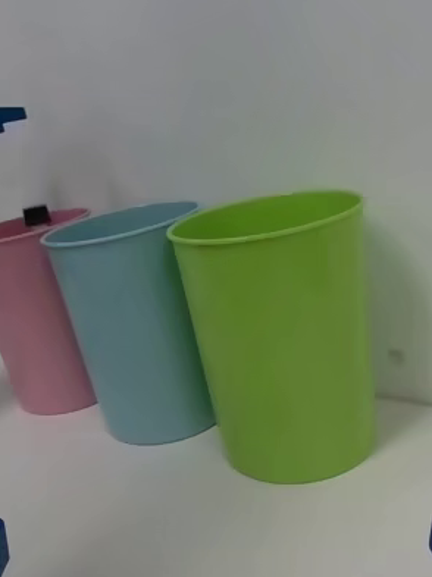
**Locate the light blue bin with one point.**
(134, 323)

